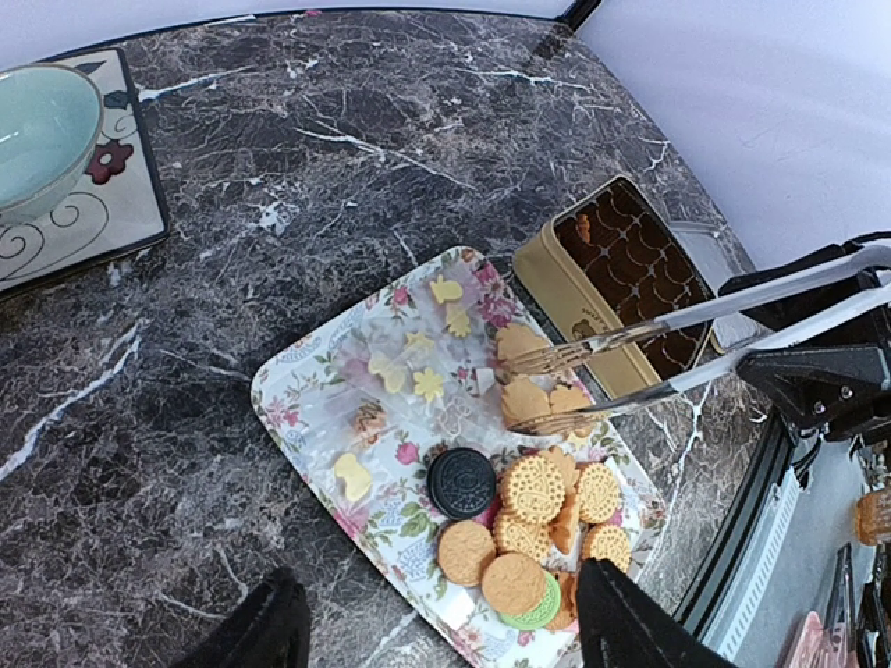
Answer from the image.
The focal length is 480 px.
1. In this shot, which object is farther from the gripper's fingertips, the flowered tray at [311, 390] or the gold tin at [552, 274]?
The gold tin.
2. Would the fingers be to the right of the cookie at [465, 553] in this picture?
No.
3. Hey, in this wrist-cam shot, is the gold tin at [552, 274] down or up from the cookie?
Up.
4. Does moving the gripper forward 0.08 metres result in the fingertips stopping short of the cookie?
Yes.
